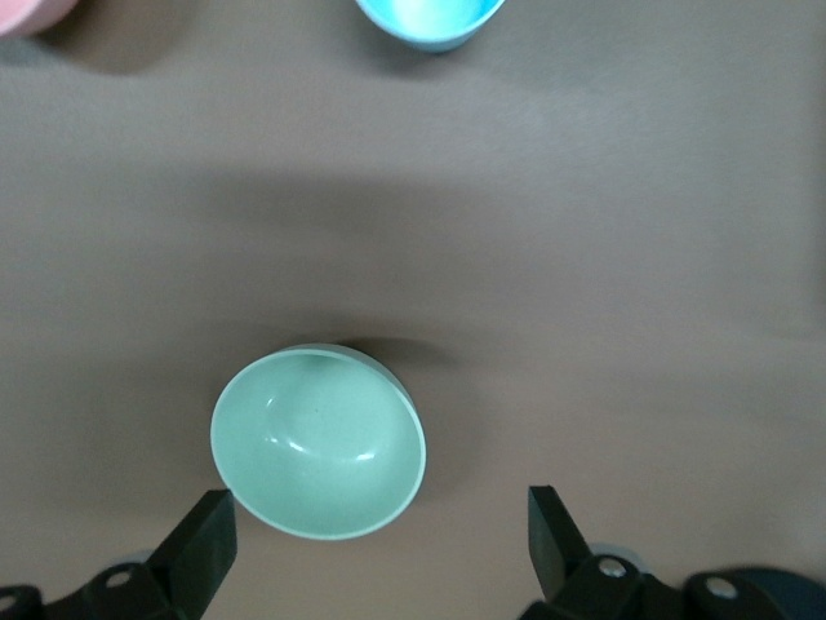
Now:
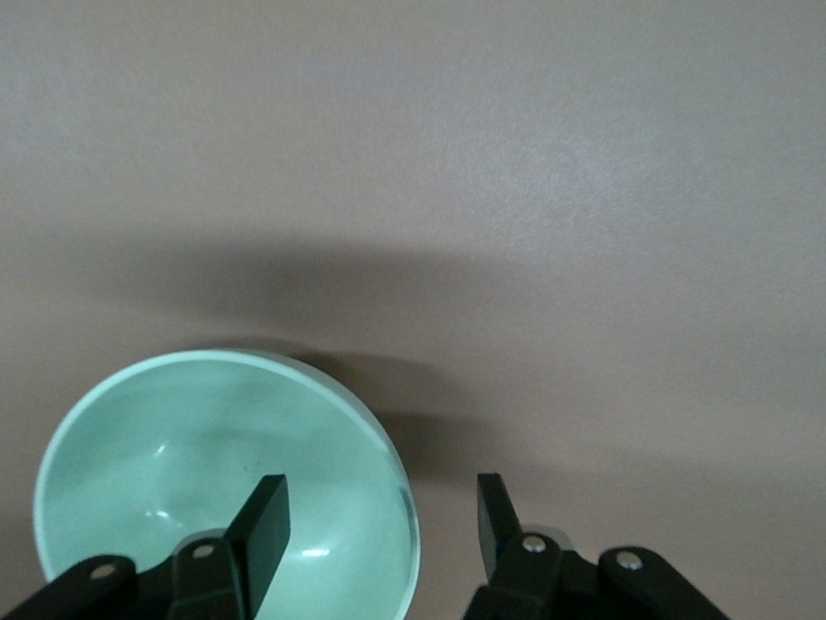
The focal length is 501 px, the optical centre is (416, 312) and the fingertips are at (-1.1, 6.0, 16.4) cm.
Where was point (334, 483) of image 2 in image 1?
[373, 417]
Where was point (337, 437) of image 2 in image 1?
[372, 389]
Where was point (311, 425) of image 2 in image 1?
[355, 382]
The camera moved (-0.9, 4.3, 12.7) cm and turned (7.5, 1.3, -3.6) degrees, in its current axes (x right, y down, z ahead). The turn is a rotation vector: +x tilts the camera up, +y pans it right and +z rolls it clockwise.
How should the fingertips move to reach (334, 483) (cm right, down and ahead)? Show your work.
Same point in image 1: (373, 417)
Lens distortion: small
Corrected for the turn = (373, 417) rotated by (-7.5, -1.3, 3.6) degrees = (351, 485)
Parallax in x = 351 − 334 = 17 px
Pixels from centre = 351 − 416 = -65 px
Depth = (focal length × move right − pixels from centre × move ahead) ÷ parallax = (501 × (-0.9) − (-65) × 12.7) ÷ 17 = (-450.9 − (-825.5)) ÷ 17 = 374.6 ÷ 17 = 22.0 cm
Right of the camera = (x − centre x) × depth ÷ focal length = (334 − 416) × 22.0 ÷ 501 = -3.6 cm
Down from the camera = (y − centre y) × depth ÷ focal length = (483 − 312) × 22.0 ÷ 501 = 7.5 cm
From the fingertips = (right, down, depth) − fingertips = (-3.6, 7.5, 22.0) − (-1.1, 6.0, 16.4) = (-2.5, 1.5, 5.6) cm
Would the fingertips close on that exact spot? no
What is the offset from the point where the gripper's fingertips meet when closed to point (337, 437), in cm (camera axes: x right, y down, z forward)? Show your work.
Same point in image 1: (372, 389)
Lens distortion: small, but the parallax is too slight for a reliable depth
Estimated depth ≈ 20.7 cm
Right of the camera = (x − centre x) × depth ÷ focal length = (337 − 416) × 20.7 ÷ 501 = -3.3 cm
Down from the camera = (y − centre y) × depth ÷ focal length = (437 − 312) × 20.7 ÷ 501 = 5.2 cm
From the fingertips = (right, down, depth) − fingertips = (-3.3, 5.2, 20.7) − (-1.1, 6.0, 16.4) = (-2.2, -0.8, 4.3) cm
Would the fingertips close on that exact spot? no
